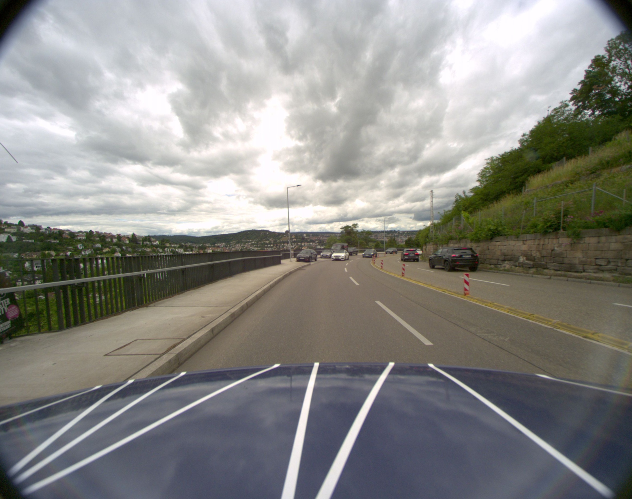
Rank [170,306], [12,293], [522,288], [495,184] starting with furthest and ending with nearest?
[495,184] > [522,288] > [170,306] > [12,293]

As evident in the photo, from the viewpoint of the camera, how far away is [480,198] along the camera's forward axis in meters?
26.6

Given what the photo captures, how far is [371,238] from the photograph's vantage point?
233 ft

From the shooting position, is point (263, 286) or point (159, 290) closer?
point (159, 290)

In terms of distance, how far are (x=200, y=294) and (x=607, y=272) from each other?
1516 cm

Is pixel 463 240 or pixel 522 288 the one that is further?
pixel 463 240

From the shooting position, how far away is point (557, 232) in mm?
10454

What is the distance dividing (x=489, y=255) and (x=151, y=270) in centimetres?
1807

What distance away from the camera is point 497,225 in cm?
1405

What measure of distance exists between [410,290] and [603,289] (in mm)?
6817

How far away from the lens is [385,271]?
1634 cm

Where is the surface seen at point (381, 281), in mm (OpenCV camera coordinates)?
(3293, 1485, 11286)

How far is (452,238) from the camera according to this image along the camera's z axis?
20105mm

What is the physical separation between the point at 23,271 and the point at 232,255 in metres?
8.14

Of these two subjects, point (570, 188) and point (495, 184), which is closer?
point (570, 188)

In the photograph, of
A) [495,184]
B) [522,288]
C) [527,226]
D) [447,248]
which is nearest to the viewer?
[522,288]

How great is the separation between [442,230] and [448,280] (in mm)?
18452

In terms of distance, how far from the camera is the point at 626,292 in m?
7.52

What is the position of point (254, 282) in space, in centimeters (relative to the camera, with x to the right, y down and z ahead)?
(-293, 143, 1032)

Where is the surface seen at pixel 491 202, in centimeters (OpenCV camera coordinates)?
(1975, -563, 2519)

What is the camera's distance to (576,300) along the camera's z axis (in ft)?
21.9

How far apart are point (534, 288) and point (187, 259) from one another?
43.1 feet

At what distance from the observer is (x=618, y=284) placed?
25.8 feet
